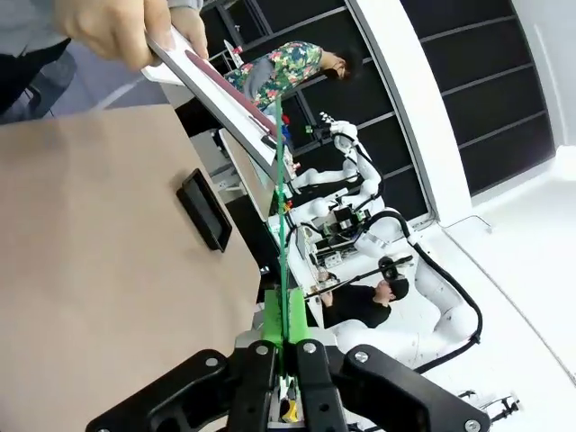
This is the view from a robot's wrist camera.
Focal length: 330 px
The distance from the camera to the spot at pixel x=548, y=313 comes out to 235 cm.
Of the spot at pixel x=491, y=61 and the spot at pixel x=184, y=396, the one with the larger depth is the spot at pixel x=491, y=61.
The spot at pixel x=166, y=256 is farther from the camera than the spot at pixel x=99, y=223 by 14 cm.
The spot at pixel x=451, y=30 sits 381 cm from the camera.
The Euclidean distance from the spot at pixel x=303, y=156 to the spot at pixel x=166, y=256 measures 423 cm.
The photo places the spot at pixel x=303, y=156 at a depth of 464 cm.
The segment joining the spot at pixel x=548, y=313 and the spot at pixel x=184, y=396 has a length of 353 cm.
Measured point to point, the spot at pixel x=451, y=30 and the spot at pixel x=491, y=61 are 85 cm apart.
